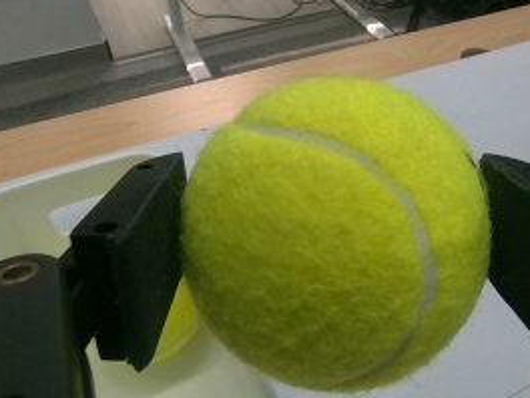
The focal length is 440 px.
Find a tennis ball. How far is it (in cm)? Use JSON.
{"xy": [334, 230], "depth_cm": 7.9}
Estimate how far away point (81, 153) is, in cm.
39.8
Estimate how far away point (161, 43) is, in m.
1.70
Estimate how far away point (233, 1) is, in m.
1.94
